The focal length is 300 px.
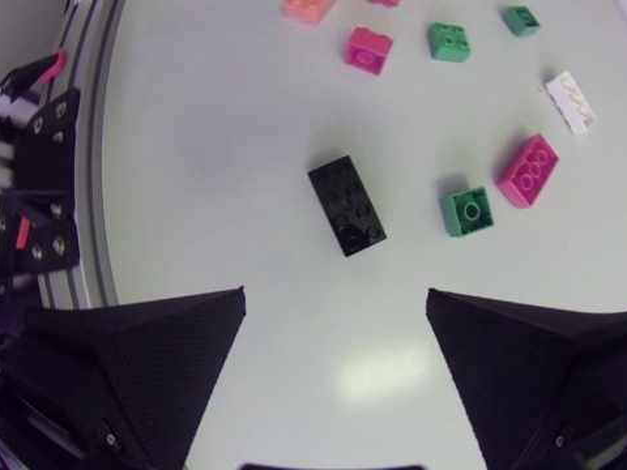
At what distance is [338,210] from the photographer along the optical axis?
198 mm

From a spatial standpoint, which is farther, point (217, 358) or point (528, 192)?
point (528, 192)

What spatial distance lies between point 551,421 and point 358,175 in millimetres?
180

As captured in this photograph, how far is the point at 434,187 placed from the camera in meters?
0.214

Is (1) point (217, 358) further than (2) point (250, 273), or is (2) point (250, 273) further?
(2) point (250, 273)

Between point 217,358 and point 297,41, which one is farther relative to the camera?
point 297,41

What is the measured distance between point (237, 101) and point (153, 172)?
0.300 feet

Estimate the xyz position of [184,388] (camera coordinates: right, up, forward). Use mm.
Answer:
(-37, -43, 70)

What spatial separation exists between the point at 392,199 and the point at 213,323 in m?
0.165

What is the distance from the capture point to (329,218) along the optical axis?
0.199 metres

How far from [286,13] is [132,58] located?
16.2 cm

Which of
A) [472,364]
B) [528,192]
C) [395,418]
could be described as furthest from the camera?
[395,418]

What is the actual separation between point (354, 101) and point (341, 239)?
4.33 inches

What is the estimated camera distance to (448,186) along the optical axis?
21.4 centimetres

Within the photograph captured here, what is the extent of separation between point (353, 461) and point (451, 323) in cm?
22.3

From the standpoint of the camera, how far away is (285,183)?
0.217m

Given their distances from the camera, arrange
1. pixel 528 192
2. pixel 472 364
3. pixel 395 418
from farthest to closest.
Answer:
pixel 395 418, pixel 528 192, pixel 472 364

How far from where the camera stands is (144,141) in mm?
220

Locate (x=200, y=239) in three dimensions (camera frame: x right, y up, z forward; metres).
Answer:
(-0.088, -0.004, 0.219)

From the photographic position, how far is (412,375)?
0.708 ft

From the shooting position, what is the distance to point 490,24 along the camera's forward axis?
0.693 feet

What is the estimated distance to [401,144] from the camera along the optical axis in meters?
0.215

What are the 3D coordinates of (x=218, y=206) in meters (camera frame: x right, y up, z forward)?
(-0.072, 0.021, 0.219)
